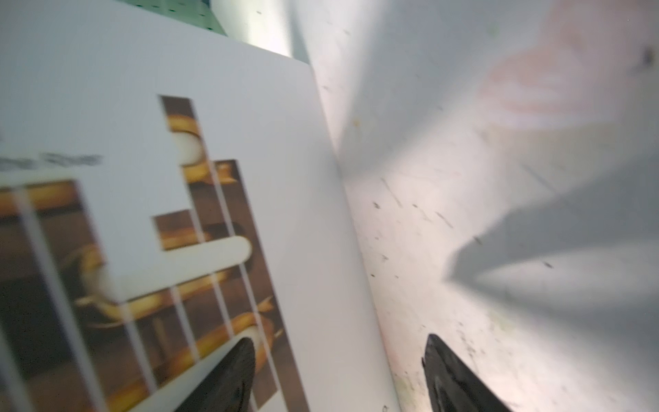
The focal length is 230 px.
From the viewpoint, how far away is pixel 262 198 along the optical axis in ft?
0.37

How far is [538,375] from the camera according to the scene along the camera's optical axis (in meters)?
0.09

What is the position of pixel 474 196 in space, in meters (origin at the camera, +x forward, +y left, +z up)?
(0.091, -0.055, 0.007)

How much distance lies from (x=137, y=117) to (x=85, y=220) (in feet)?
0.12

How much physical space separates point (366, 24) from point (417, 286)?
12.8 centimetres

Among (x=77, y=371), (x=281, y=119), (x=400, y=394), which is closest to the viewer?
(x=77, y=371)

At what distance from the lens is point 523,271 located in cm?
8.4

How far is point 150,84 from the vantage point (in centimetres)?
8.6

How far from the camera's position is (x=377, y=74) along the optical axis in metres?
0.11

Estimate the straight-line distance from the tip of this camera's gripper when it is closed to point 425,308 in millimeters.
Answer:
62

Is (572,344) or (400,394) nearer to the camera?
(572,344)

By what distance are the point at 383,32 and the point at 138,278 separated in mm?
133

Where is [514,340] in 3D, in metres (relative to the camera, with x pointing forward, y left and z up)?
(0.093, -0.073, -0.047)

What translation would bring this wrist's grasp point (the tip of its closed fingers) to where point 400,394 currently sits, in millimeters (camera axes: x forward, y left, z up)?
(77, -49, -73)

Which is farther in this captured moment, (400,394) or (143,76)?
(400,394)

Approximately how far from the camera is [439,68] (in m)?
0.09

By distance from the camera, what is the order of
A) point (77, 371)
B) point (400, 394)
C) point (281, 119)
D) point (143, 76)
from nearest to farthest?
point (77, 371), point (143, 76), point (281, 119), point (400, 394)

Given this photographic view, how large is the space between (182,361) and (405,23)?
148 millimetres

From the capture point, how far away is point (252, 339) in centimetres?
10.0

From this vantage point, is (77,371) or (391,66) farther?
(391,66)

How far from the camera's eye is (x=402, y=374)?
16.3cm

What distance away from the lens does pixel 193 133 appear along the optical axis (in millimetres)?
94

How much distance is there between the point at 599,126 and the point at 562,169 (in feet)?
0.04

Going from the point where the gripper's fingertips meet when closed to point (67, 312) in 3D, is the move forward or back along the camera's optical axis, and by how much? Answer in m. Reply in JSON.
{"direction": "back", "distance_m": 0.031}

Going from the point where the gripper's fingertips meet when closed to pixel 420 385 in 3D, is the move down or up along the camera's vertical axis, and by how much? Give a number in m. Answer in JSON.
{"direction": "down", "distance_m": 0.052}

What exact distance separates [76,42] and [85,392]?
98mm

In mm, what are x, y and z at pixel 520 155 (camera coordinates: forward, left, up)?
(76, -61, 19)
